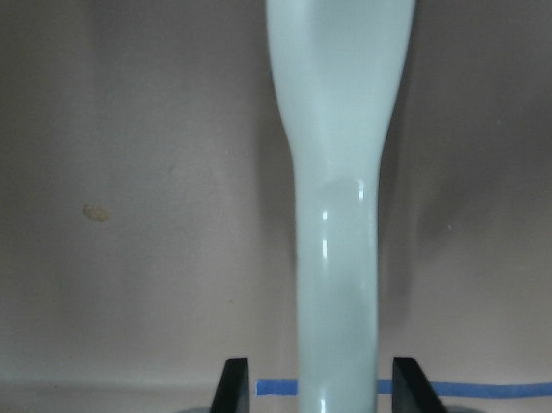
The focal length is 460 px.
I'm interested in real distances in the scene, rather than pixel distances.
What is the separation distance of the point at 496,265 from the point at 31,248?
8.23 inches

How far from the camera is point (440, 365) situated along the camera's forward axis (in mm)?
239

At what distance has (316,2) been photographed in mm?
129

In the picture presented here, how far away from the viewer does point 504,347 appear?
237 millimetres

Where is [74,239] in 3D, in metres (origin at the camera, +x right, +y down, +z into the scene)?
(-0.084, 0.014, 0.195)

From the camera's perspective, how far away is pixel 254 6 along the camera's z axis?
6.45 inches

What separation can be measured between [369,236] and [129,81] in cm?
10.3

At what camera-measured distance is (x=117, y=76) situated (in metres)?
0.170

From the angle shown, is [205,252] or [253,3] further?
[205,252]

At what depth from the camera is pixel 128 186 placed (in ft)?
0.615

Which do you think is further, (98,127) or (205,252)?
(205,252)

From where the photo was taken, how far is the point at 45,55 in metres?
0.166

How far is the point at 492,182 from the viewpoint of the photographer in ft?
0.649

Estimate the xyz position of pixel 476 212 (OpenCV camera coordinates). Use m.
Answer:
(0.090, 0.003, 0.203)

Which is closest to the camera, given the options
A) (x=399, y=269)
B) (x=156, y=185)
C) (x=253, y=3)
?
(x=253, y=3)

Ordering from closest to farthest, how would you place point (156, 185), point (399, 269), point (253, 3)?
point (253, 3) → point (156, 185) → point (399, 269)

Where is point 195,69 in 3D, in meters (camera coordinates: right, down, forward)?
(-0.029, -0.050, 0.171)

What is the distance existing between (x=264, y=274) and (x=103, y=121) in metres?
0.093

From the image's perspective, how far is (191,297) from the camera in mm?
211

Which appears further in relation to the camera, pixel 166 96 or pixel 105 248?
pixel 105 248

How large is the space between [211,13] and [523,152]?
0.455ft

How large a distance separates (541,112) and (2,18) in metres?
0.206

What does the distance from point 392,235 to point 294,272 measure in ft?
0.156
